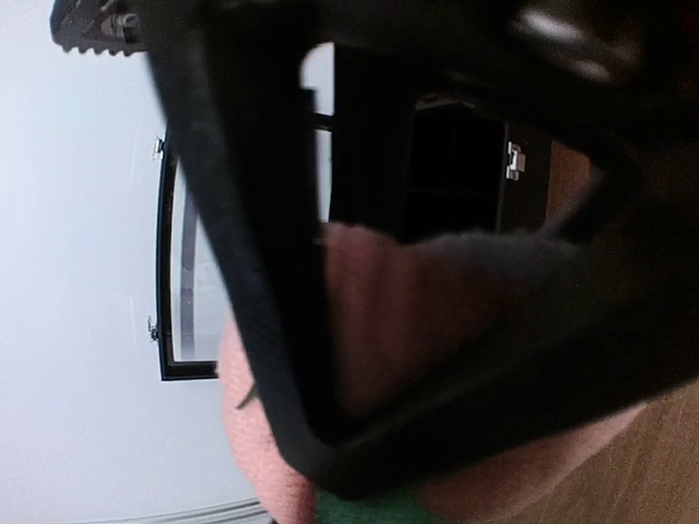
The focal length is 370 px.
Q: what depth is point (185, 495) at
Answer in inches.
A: approximately 20.5in
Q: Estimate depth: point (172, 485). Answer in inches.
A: approximately 19.9in
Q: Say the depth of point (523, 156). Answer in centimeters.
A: approximately 28.1cm
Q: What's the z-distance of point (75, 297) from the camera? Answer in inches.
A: approximately 15.7in
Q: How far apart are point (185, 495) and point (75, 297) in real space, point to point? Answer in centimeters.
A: approximately 38.7cm
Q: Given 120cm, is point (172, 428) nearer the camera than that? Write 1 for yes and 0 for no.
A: 1
